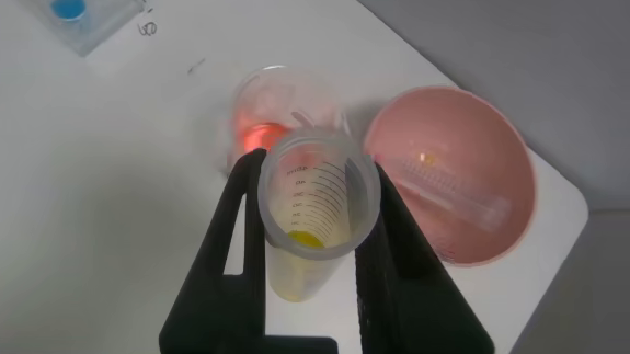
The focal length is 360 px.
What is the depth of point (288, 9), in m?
0.385
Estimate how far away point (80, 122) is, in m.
0.325
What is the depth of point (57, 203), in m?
0.305
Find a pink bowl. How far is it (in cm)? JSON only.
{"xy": [438, 127], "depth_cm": 33.3}
